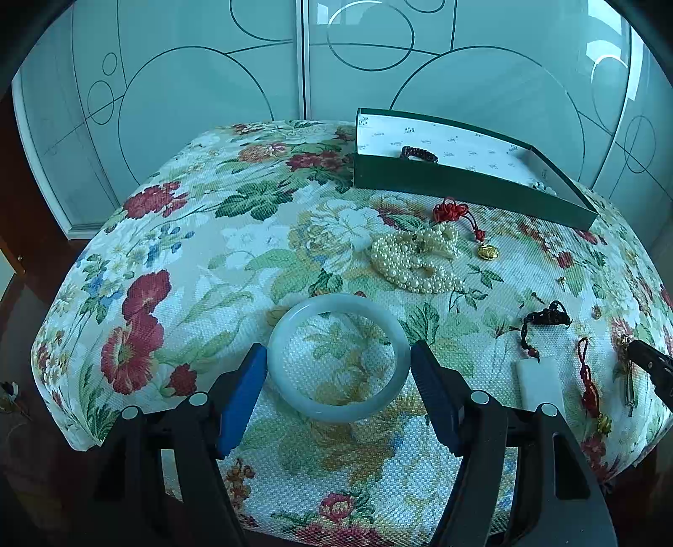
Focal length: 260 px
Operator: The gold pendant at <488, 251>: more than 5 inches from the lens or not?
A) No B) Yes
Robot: B
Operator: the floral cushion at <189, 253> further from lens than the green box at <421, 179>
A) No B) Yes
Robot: A
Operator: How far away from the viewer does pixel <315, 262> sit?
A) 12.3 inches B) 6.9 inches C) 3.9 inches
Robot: B
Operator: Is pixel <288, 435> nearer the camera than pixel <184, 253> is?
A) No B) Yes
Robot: B
